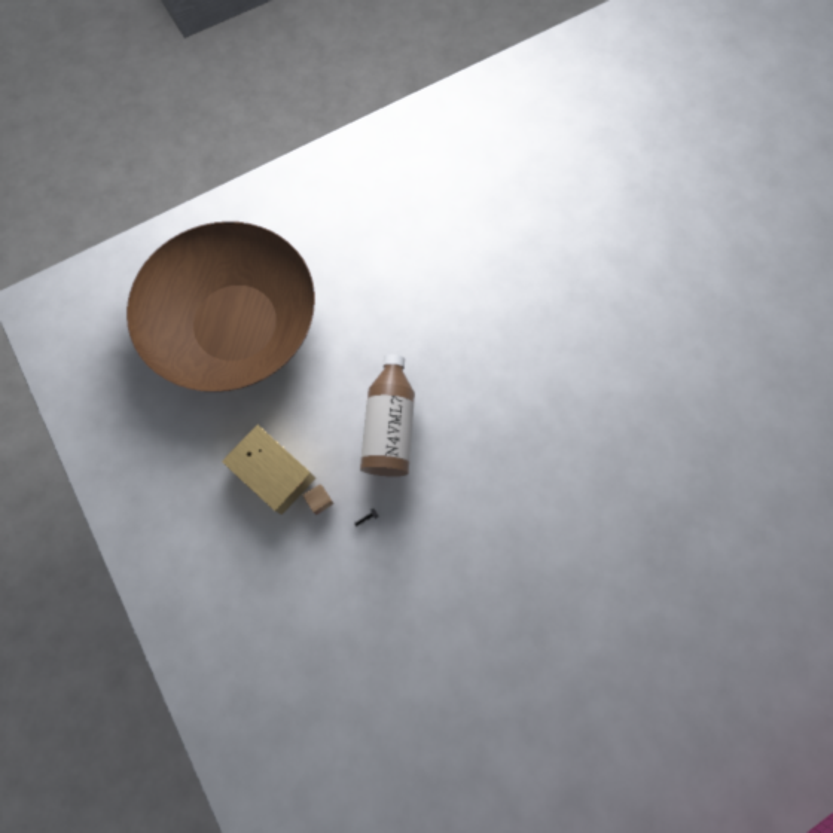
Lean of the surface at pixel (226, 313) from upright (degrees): 90°
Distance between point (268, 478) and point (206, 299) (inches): 11.7 inches
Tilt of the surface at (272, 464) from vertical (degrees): 90°
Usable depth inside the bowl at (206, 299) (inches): 2.5 inches
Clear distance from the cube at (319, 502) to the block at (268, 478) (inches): 0.3 inches
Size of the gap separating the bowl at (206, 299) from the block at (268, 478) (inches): 2.0 inches
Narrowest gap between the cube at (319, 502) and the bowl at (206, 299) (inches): 6.1 inches
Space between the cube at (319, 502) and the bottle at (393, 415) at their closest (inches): 2.1 inches
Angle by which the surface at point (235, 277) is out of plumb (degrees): 60°
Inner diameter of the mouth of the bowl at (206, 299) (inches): 9.9 inches
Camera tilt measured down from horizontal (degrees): 74°
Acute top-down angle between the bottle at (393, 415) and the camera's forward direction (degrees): 4°
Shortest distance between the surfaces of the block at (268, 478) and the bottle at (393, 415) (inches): 2.4 inches
